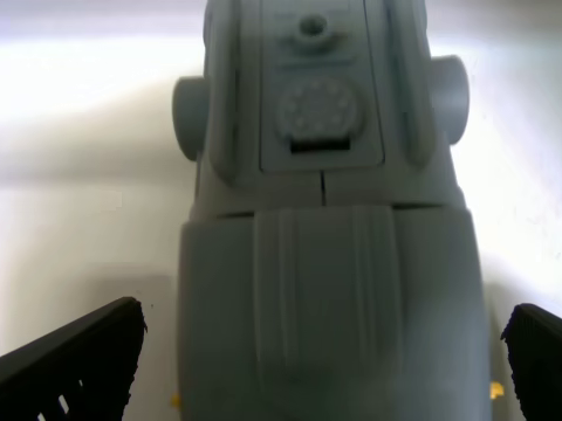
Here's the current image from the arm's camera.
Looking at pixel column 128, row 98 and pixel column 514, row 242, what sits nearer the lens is pixel column 514, row 242.
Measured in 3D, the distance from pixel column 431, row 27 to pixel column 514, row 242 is 8.4 cm.
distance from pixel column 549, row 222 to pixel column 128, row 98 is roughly 14.4 cm
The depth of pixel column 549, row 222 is 10.5 cm.
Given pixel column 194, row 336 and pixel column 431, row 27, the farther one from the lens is pixel column 431, row 27.
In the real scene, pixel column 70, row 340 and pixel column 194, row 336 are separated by 3.1 cm, point to point.
